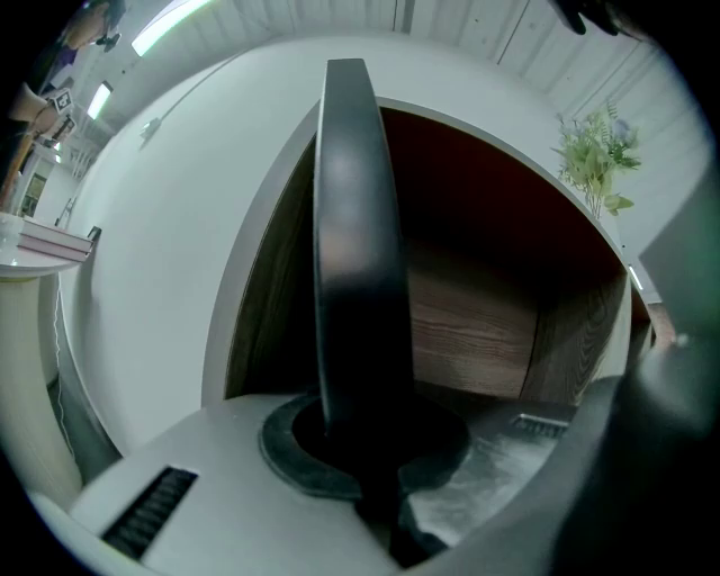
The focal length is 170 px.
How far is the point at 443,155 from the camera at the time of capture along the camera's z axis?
7.8 cm

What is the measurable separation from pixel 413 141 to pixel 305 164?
61 mm

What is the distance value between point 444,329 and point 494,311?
0.08m

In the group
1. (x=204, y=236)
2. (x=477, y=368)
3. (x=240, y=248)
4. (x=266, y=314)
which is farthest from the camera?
(x=204, y=236)

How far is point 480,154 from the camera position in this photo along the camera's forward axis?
2.63 inches

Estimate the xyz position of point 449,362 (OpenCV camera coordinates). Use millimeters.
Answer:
(103, 87, 173)

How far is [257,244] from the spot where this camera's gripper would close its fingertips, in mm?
99

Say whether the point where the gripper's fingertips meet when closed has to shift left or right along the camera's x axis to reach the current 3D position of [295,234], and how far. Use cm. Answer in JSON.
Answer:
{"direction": "left", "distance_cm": 4.2}

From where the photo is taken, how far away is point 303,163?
6.2 cm

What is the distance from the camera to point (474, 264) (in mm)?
187

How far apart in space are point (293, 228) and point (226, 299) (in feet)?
0.15

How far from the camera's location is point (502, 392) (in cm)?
16.7

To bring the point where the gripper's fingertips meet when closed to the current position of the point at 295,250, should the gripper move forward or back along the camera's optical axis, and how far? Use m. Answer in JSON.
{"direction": "back", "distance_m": 0.020}

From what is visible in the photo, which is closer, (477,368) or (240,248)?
(240,248)

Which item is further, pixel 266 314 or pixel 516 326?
pixel 516 326

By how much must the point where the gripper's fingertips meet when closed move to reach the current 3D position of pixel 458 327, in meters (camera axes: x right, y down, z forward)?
(0.106, -0.007, 0.068)

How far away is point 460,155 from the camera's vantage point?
73 mm

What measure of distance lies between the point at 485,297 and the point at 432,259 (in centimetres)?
8.5

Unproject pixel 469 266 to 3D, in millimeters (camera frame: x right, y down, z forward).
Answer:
(134, -27, 187)

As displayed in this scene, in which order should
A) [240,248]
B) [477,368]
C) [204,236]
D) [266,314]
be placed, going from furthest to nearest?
[204,236]
[477,368]
[266,314]
[240,248]

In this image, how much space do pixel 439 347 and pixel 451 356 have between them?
0.02m

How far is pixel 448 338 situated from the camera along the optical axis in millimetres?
177

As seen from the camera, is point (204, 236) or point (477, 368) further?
point (204, 236)

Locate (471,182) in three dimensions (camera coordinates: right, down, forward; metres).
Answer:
(0.073, -0.069, 0.089)

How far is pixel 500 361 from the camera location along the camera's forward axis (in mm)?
173

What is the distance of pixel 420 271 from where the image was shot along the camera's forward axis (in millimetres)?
185

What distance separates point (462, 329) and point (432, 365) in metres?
0.06
